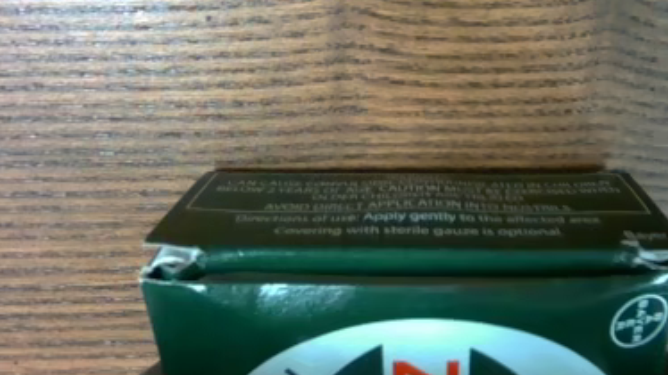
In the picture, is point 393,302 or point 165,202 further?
point 165,202

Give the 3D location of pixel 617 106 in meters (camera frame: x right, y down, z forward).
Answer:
(0.042, -0.012, 0.081)

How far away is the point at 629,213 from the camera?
7.1cm

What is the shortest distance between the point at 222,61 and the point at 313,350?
4.2 cm

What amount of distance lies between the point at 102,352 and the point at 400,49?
7.6 centimetres

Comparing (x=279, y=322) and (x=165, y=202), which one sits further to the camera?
(x=165, y=202)

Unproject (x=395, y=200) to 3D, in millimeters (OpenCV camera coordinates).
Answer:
(9, 2, 79)

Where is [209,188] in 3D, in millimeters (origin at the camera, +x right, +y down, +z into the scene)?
(-17, 0, 87)

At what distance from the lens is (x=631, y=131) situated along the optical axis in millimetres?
83

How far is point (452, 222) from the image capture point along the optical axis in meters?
0.072

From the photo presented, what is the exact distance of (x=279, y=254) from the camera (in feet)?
0.227

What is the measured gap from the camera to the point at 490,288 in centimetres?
6.4

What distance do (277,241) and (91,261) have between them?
0.152 ft

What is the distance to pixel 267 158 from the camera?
3.60 inches

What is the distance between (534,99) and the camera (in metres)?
0.082

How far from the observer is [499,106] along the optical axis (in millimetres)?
83

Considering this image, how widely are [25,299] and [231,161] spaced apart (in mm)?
45

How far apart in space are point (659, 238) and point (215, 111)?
0.209 feet

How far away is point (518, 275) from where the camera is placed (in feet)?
0.215
